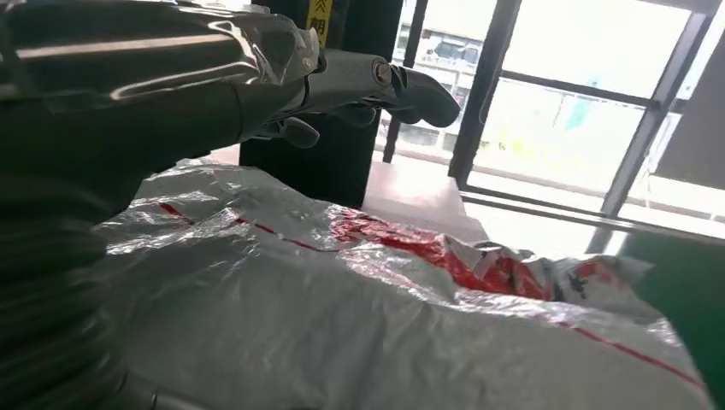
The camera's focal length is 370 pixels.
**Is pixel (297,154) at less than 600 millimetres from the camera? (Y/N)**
Y

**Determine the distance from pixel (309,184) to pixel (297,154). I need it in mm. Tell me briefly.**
~35 millimetres

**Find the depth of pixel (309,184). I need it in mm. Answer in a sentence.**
The depth is 395 millimetres.

